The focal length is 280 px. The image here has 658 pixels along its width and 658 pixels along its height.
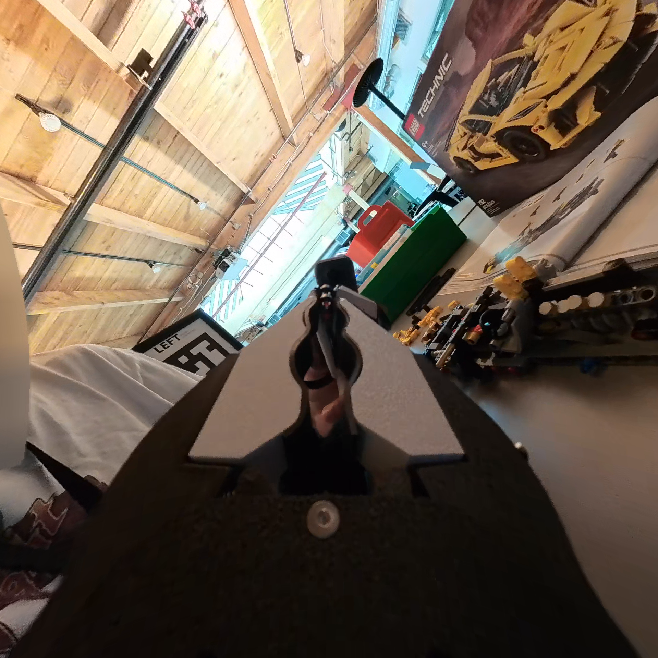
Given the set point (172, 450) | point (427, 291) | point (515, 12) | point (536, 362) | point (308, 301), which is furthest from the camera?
point (427, 291)

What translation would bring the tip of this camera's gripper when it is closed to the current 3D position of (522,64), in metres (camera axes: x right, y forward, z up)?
(0.231, 0.176, 0.299)

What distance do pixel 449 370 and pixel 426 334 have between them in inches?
2.15

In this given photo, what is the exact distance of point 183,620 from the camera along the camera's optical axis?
3.9cm

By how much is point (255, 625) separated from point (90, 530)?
37 mm

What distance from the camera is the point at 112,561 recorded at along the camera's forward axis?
0.156ft

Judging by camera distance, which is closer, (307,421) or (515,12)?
(307,421)

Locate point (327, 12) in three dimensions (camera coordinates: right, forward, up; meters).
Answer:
(-0.025, 3.604, 4.128)

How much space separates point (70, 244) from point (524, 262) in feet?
13.811

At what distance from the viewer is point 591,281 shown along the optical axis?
147mm

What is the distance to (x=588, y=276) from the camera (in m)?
0.146

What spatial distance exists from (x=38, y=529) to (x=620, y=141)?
61.3 cm

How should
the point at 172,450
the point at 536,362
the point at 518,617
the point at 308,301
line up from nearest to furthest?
1. the point at 518,617
2. the point at 172,450
3. the point at 308,301
4. the point at 536,362

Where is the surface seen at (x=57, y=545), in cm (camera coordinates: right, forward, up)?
(-21.8, 22.1, -17.3)

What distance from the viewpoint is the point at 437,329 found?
1.051 feet

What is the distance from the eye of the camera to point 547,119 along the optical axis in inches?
13.88

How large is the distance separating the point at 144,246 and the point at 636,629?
4960mm

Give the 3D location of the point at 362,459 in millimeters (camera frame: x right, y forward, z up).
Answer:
(9, 72, -34)

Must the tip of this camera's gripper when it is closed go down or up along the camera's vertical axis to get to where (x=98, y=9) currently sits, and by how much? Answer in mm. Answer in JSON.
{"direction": "up", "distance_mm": 2273}

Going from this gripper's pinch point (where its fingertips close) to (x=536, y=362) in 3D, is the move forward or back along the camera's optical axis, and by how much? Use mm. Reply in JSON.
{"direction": "forward", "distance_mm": 40}

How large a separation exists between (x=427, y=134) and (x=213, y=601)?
0.656 metres

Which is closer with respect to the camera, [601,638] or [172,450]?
[601,638]

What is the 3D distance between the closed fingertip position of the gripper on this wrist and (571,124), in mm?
424

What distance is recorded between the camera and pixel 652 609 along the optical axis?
8.6 cm

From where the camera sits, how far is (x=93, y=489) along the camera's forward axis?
0.259m

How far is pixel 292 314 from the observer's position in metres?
0.117
